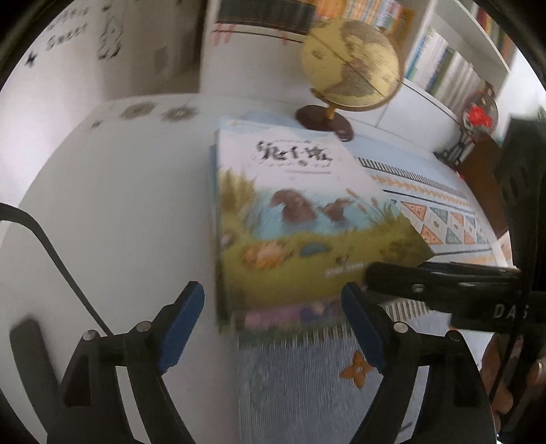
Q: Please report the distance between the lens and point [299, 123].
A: 39.2 centimetres.
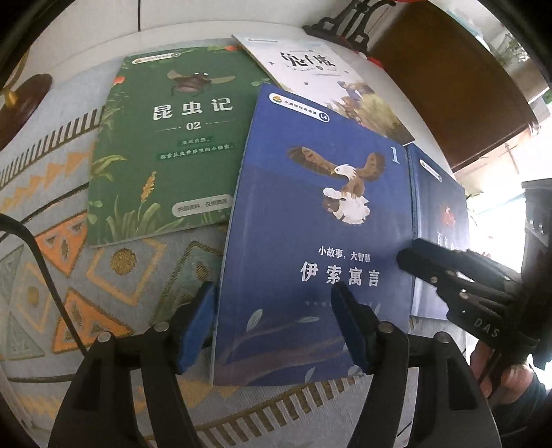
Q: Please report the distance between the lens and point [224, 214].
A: 12.9 centimetres.
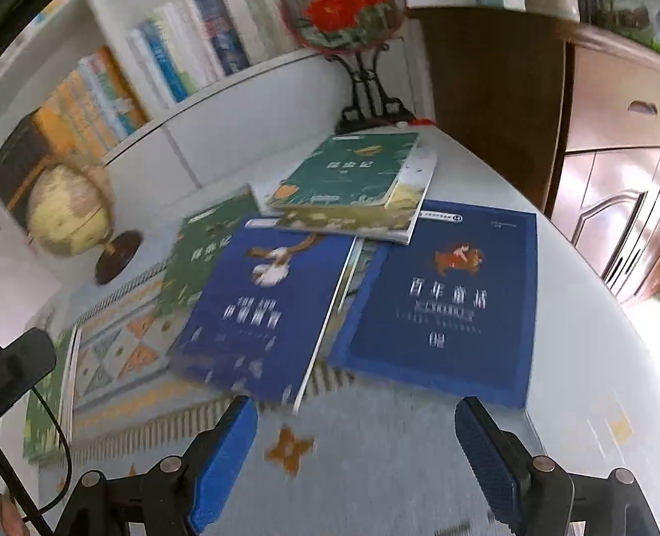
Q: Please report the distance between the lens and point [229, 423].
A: 8.5 centimetres.
